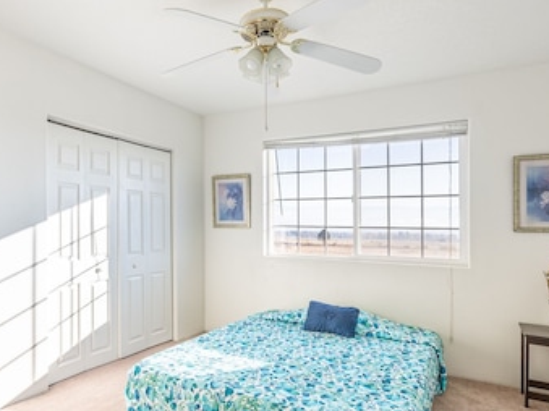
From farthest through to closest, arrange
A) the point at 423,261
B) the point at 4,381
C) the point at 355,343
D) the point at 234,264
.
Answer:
the point at 234,264
the point at 423,261
the point at 355,343
the point at 4,381

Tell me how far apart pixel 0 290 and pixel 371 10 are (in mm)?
2991

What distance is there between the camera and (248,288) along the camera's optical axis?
15.8 ft

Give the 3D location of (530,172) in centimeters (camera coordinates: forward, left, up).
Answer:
(386, -196, 24)

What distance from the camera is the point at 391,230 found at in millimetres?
4353

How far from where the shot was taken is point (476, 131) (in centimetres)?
405

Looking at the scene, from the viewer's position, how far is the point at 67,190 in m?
3.44

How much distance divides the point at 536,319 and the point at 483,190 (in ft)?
3.61

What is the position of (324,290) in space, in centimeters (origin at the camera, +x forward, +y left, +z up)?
(446, -46, -85)

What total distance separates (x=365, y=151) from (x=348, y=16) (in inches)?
68.4

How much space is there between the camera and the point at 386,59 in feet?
12.0

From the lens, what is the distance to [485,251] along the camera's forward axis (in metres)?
3.96

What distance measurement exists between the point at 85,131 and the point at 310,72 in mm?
1959

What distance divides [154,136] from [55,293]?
1842mm

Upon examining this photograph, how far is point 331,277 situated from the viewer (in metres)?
4.46

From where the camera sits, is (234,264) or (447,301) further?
(234,264)

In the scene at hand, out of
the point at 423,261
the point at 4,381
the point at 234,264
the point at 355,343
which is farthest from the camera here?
the point at 234,264

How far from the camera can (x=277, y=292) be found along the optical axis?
4.67 metres

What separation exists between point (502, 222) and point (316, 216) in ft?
5.23

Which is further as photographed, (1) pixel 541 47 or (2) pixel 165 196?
(2) pixel 165 196

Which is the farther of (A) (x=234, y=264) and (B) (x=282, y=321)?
(A) (x=234, y=264)

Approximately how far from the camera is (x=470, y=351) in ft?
13.0

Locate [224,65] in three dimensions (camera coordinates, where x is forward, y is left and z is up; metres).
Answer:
(3.63, 0.43, 1.11)
